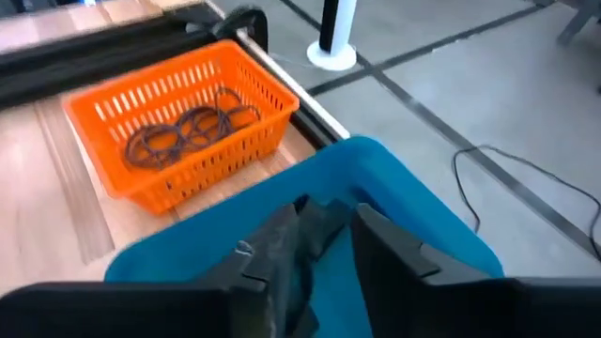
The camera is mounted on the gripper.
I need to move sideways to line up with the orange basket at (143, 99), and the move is 15 centimeters to the left.
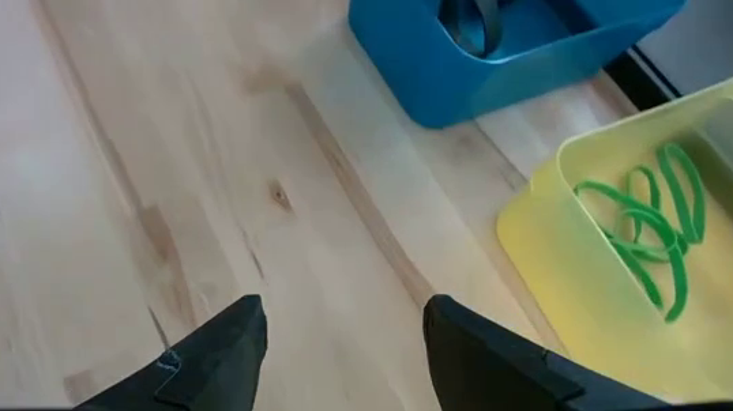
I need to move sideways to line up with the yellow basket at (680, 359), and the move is 14 centimeters to the right.
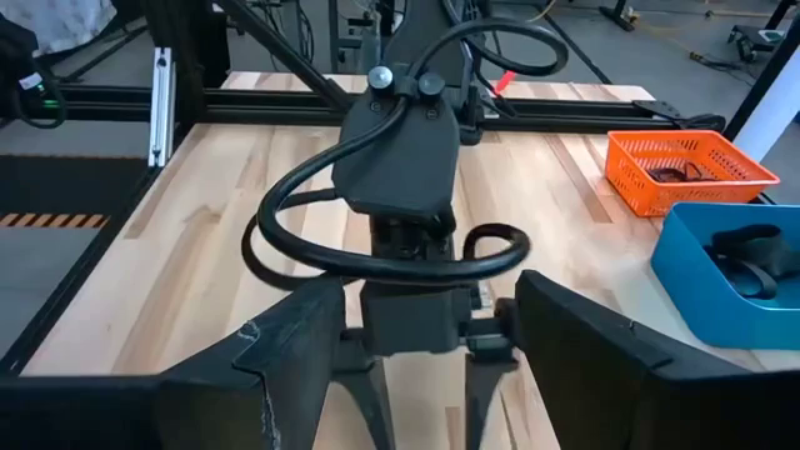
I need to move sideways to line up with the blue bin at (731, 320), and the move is 25 centimeters to the right.
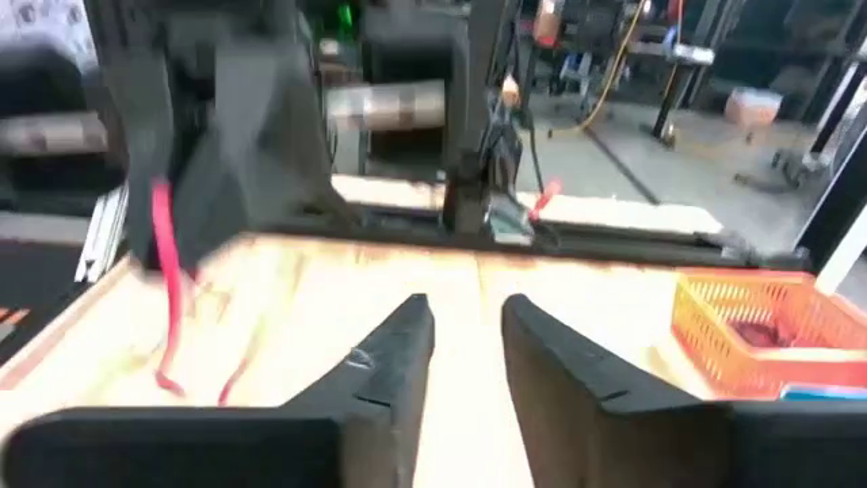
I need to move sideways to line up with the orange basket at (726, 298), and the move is 29 centimeters to the right.
